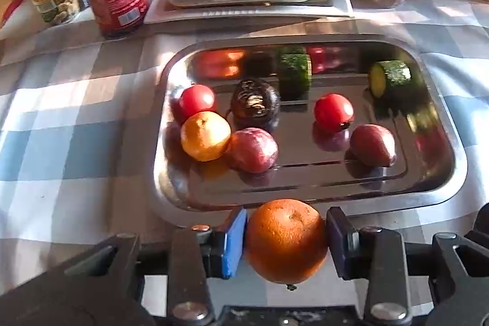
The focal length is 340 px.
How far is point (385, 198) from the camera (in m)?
0.23
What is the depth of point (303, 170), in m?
0.28
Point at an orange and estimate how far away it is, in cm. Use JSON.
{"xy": [285, 240], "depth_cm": 12.6}
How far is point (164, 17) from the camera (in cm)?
36.0
